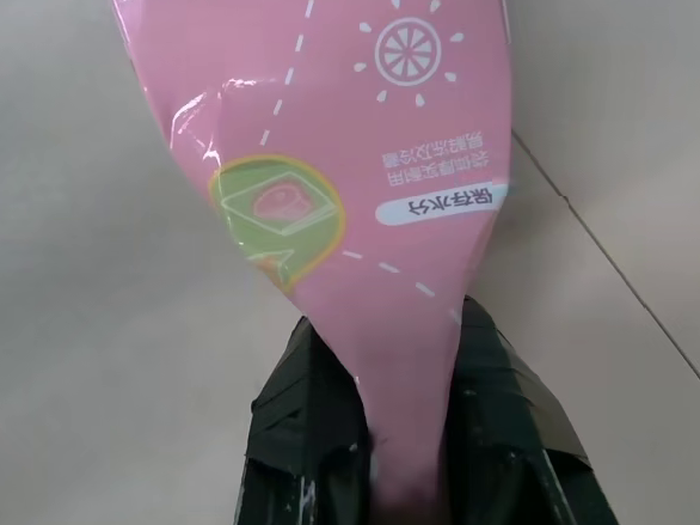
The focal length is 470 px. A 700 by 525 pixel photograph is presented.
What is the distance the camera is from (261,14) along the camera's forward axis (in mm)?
70

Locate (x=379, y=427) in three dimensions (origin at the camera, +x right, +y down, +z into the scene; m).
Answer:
(0.004, 0.021, 0.061)

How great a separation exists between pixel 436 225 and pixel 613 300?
9.6cm

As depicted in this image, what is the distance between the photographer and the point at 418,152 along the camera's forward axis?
0.07m

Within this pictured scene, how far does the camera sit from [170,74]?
7.2 centimetres

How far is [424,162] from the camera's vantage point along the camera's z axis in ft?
0.23

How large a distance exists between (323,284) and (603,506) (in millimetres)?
44

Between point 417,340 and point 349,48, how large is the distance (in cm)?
4.4

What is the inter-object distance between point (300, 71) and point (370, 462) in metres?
0.06

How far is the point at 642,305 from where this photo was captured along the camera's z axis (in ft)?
0.45

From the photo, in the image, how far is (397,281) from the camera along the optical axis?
0.07 meters

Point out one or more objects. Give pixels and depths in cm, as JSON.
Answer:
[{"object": "pink wrapper", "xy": [351, 146], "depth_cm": 7.0}]

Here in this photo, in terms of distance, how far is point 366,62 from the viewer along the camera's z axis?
0.07 m

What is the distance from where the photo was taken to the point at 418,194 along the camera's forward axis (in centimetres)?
6.9

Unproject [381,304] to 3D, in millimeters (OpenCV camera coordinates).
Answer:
(4, 6, 64)
